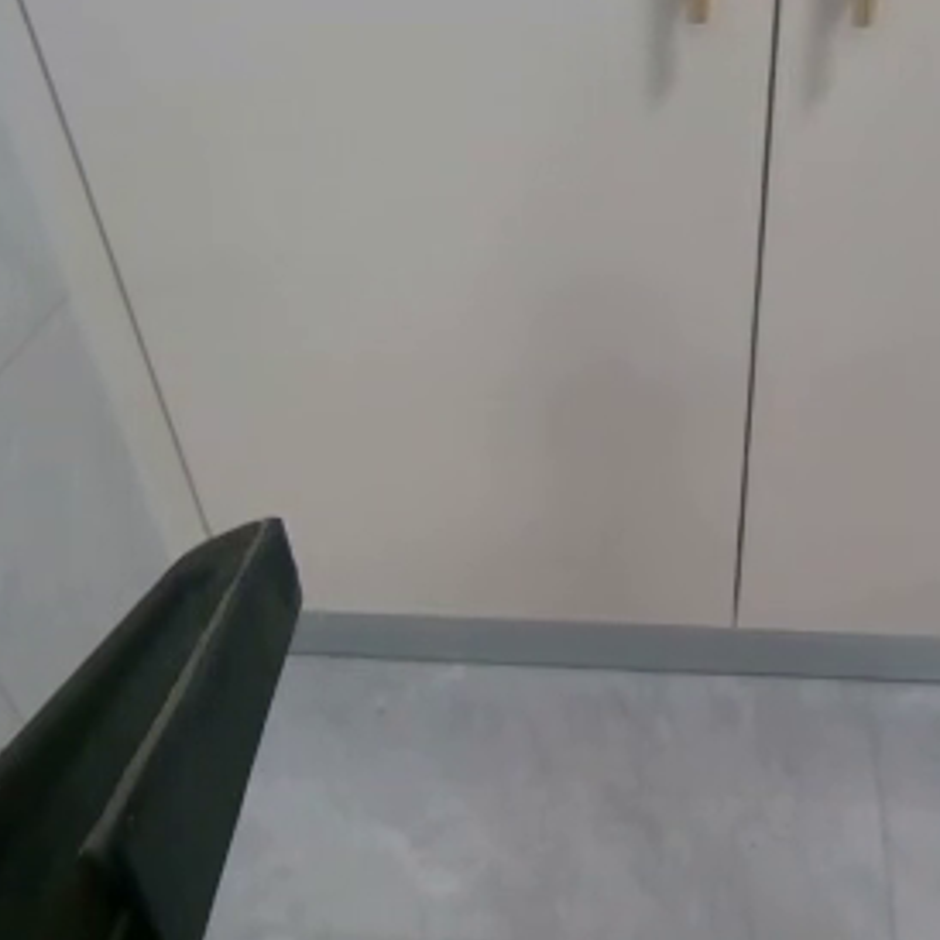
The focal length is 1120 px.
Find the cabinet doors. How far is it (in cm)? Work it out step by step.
Position in the image: (560, 279)
Opposite edges: (135, 296), (749, 296)
Size in the image = 749 − 135 = 614 px
Physical size ≈ 38.3 cm
Depth = focal length × physical size ÷ size in the image = 1120 × 38.3 ÷ 614 = 69.9 cm
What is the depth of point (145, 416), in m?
0.76
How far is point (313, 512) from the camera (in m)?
0.82
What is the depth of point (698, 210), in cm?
64.1
